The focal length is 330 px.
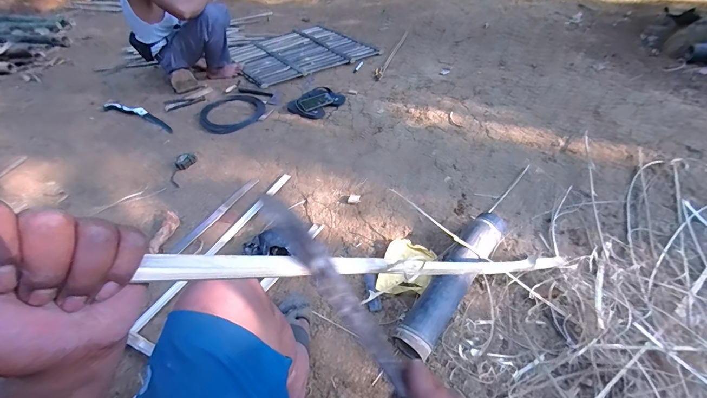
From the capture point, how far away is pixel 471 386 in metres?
0.765

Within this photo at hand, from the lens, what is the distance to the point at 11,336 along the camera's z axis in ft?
0.559

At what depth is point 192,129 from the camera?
159.0cm

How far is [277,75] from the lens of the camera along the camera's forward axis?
201.3 cm

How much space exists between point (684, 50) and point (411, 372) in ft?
9.182

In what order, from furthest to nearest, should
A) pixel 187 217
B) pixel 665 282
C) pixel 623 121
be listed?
pixel 623 121, pixel 187 217, pixel 665 282

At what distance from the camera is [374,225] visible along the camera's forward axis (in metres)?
1.119

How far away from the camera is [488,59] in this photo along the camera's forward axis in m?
2.008

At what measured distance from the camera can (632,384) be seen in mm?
691

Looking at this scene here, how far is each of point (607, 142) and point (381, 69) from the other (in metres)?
1.236

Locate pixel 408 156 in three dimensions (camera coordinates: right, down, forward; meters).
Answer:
(0.236, -0.178, 1.382)

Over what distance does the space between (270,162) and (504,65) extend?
1508 mm

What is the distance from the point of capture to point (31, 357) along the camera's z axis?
17.7cm

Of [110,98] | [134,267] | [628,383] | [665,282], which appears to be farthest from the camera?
[110,98]

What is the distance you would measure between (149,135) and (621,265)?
1990mm

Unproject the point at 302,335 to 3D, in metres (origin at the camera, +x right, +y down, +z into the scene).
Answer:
(-0.128, 0.342, 0.817)

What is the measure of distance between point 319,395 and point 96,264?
0.739m

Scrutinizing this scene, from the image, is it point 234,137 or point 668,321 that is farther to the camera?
point 234,137

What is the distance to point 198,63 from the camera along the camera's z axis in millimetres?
2181

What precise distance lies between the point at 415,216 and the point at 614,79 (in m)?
1.501

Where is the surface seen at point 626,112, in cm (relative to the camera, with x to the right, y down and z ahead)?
(124.3, -39.3, 148.1)

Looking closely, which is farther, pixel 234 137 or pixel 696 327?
pixel 234 137
